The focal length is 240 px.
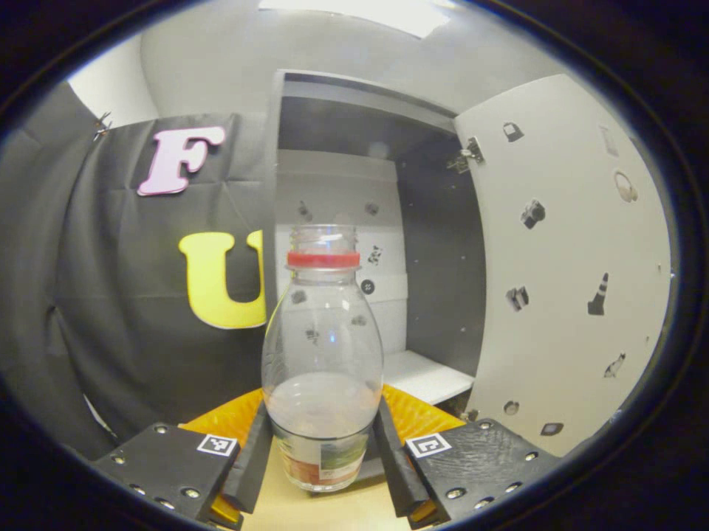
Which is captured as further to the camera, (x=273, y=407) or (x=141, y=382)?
(x=141, y=382)

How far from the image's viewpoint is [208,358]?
0.531 meters

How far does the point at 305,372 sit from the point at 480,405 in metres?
0.457

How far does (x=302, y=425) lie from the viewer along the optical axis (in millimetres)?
89

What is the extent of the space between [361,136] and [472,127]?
0.261 m

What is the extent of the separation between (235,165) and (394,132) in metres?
0.527

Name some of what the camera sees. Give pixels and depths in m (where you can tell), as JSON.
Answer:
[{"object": "counter", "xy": [324, 509]}, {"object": "cabinet", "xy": [435, 294], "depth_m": 0.538}]

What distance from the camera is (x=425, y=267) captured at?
0.577 metres

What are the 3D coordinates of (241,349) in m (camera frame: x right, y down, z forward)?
(-0.316, 0.276, 0.582)

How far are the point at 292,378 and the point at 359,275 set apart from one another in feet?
1.705

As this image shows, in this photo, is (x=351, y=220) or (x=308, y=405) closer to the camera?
(x=308, y=405)

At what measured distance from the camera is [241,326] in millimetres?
582

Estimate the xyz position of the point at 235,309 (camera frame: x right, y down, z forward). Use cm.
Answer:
(-32.2, 13.8, 57.9)

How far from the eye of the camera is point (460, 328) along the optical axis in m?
0.451

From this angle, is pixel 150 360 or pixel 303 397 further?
pixel 150 360

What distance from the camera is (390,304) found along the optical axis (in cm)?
63.3

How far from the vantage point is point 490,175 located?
34.5 cm

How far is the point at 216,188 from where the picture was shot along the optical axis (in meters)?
0.613
